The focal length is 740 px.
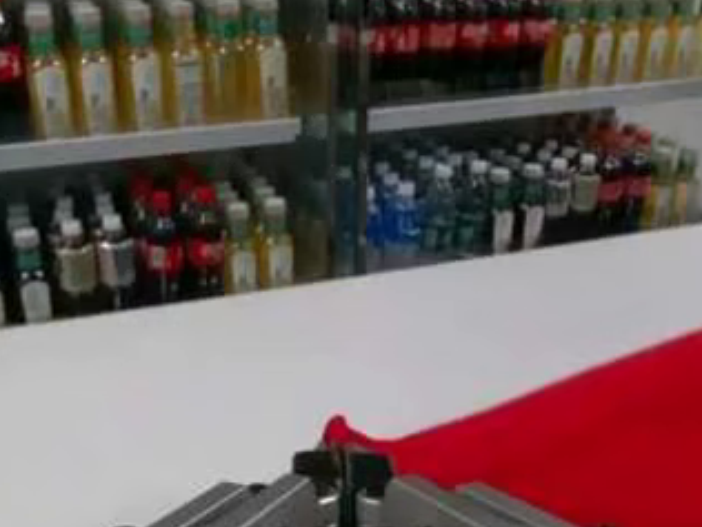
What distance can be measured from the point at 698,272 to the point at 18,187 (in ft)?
3.964

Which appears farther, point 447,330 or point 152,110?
point 152,110

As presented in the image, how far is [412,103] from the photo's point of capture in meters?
1.362

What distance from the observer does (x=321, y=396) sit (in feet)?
1.243

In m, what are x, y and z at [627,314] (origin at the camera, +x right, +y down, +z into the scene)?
(0.173, 0.032, 0.474)

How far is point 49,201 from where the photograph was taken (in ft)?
4.306

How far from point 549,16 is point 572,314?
1.149m

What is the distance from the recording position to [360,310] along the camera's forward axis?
1.527 ft

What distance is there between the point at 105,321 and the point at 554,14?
4.222ft

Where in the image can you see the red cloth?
[694,443]

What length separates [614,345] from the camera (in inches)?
17.28

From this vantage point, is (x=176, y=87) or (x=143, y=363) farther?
(x=176, y=87)

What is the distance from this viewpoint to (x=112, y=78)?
3.774 ft

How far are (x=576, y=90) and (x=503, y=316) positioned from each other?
1.176 meters

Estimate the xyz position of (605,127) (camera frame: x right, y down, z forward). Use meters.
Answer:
(0.582, -0.310, 1.742)

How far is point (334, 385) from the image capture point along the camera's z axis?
1.273 ft

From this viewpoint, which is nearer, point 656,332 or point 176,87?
point 656,332

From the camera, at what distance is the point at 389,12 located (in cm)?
132.3
